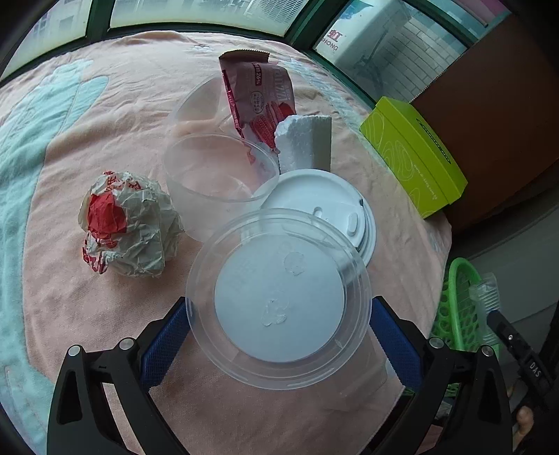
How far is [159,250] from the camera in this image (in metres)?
0.09

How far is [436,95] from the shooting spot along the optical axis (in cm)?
29.1

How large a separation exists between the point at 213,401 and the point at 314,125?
0.20 meters

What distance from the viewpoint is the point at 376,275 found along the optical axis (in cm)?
19.7

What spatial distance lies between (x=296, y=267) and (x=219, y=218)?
67 millimetres

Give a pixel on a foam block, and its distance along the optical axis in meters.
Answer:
(304, 140), 0.155 meters

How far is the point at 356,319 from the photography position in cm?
10.6

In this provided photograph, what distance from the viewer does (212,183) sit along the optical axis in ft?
0.52

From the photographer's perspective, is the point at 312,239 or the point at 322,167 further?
the point at 322,167

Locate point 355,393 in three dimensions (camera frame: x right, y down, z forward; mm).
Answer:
(62, 126, 133)

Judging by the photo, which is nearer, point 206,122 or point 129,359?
point 129,359

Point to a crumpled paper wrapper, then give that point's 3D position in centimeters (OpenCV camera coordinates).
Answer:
(129,224), at (-6.7, -0.6, 7.9)

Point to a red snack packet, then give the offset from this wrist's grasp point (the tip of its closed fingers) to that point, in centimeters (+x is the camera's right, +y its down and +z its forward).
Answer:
[259,95], offset (-1.6, -15.4, 2.0)

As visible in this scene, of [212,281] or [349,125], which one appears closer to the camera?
[212,281]

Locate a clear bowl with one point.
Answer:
(220, 175)

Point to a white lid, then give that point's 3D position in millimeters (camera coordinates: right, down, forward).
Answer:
[325,196], at (31, -27, 138)

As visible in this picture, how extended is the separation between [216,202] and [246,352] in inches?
4.09

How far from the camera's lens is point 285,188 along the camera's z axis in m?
0.14

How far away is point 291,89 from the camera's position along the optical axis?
0.547 ft

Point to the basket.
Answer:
(458, 280)

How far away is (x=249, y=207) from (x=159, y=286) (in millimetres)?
77

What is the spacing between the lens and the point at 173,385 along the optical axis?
9.0 cm

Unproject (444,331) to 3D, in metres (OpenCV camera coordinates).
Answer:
(0.228, 0.128, 0.210)
